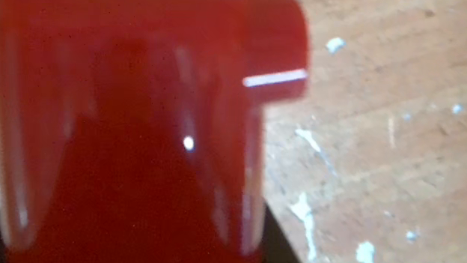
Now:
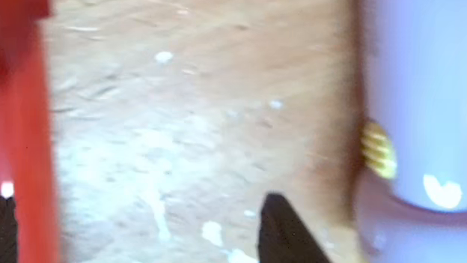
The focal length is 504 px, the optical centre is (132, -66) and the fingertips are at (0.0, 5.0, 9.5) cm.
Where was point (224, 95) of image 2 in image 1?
[398, 94]
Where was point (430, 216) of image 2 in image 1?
out of view
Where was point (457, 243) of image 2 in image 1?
out of view
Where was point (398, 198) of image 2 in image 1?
out of view
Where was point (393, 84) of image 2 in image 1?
out of view
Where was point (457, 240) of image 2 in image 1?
out of view
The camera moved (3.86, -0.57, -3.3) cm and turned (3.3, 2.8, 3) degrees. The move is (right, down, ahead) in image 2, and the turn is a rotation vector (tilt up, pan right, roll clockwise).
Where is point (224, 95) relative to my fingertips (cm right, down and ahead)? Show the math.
Same point in image 1: (398, 94)
Lens distortion: small
Without the rotation = (398, 94) rotated by (-3.3, -2.8, -3) degrees = (381, 109)
Disparity in x = 381 − 224 = 157 px
Pixels from centre = 381 − 132 = 249 px
Depth = (focal length × move right − pixels from centre × move ahead) / disparity = (504 × 3.86 − 249 × (-3.3)) / 157 = (1945.44 − (-821.7)) / 157 = 2767.14 / 157 = 17.6 cm
Right of the camera ≈ 3.2 cm
Down from the camera ≈ 5.3 cm
From the fingertips = (right, down, depth) − fingertips = (3.2, 5.3, 17.6) − (0.0, 5.0, 9.5) = (3.2, 0.3, 8.1) cm
If I closed now, would that point be between the fingertips? no
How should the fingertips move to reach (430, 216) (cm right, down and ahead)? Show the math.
Same point in image 1: out of view, so can't triangulate
Estimated depth ≈ 16.5 cm
Right of the camera ≈ 9.8 cm
Down from the camera ≈ 8.7 cm
From the fingertips = (right, down, depth) − fingertips = (9.8, 8.7, 16.5) − (0.0, 5.0, 9.5) = (9.8, 3.7, 7.0) cm
If I closed now, would that point be between the fingertips? no
